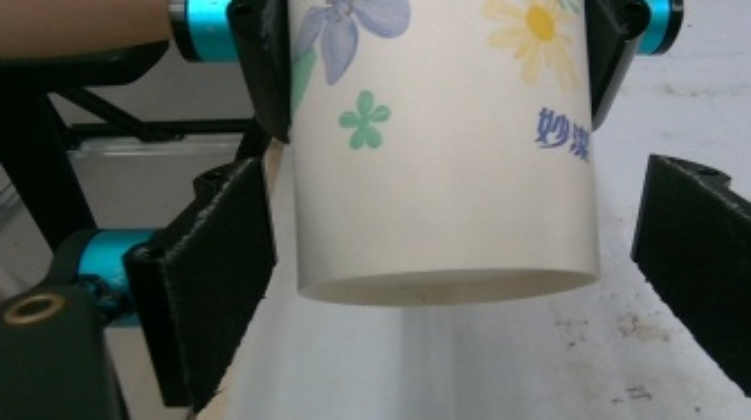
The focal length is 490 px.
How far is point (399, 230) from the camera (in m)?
0.07
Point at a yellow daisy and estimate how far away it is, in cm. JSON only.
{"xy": [534, 32], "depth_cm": 7.0}
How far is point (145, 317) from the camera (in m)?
0.07
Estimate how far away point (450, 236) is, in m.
0.07
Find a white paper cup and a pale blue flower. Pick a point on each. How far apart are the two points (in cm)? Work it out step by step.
White paper cup: at (441, 131), depth: about 6.7 cm
Pale blue flower: at (374, 7), depth: about 7.1 cm
Difference across the image: about 2.1 cm
Depth difference = 7.1 - 6.7 = 0.4 cm
Total distance = sqrt(difference across the image^2 + depth difference^2) = sqrt(2.1^2 + 0.4^2) = 2.1 cm
